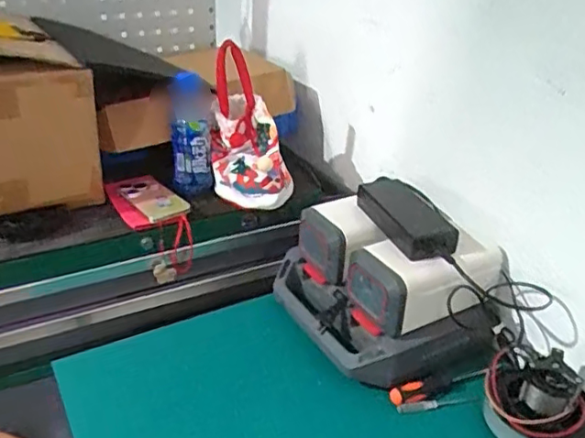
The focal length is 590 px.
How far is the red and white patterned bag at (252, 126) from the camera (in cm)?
99.4
